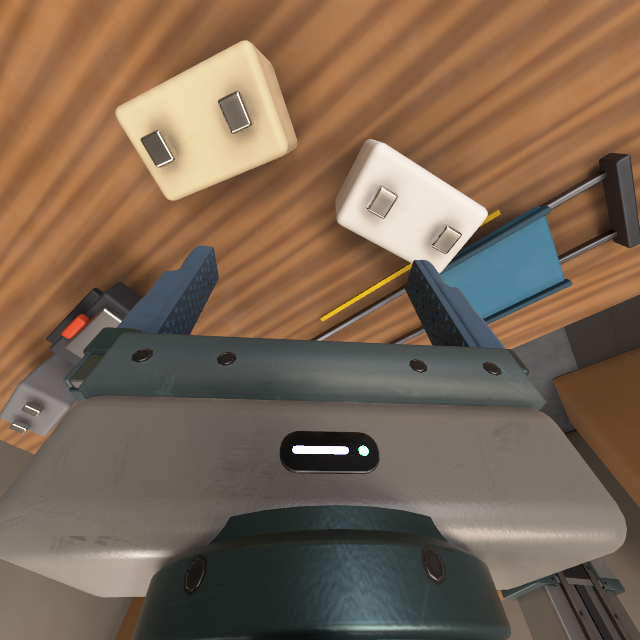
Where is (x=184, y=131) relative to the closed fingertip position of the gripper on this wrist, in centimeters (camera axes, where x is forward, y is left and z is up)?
(1.8, 8.5, 9.2)

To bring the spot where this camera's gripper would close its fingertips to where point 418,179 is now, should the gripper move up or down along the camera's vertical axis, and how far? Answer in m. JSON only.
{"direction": "up", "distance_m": 0.067}

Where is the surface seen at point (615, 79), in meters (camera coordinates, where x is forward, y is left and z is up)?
(0.210, -0.223, 0.182)

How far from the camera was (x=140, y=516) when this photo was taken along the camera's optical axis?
1.72 inches

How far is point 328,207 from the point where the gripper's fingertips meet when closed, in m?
0.135

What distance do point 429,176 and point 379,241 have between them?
2.11 inches

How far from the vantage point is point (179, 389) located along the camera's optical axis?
0.206ft

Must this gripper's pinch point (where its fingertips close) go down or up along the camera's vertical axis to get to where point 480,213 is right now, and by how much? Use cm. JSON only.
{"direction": "up", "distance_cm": 4.8}

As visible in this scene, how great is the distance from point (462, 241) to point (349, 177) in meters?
0.104

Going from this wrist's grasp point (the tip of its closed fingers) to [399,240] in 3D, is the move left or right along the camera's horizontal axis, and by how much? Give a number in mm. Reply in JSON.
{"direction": "right", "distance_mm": 64}

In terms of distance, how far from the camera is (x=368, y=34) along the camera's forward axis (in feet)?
0.659

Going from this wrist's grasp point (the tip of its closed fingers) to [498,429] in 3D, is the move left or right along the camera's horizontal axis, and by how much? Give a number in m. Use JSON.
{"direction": "right", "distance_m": 0.042}

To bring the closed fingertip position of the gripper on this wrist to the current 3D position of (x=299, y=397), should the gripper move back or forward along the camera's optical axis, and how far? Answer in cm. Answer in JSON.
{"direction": "back", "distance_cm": 9.6}

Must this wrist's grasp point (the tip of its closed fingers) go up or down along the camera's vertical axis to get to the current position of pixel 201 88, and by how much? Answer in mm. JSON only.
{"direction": "up", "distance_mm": 109}

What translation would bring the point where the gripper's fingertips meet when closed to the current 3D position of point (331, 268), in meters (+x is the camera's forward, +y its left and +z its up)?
(0.144, -0.016, 0.027)

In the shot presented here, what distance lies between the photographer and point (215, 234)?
11.35 inches

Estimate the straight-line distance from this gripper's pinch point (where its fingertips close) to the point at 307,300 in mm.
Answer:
169

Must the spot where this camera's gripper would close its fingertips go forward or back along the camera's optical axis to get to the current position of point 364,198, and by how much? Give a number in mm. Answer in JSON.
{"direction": "forward", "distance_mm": 37}

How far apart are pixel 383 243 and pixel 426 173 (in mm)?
54

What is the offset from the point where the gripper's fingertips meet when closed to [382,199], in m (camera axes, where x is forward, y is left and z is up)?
(0.027, -0.045, 0.052)
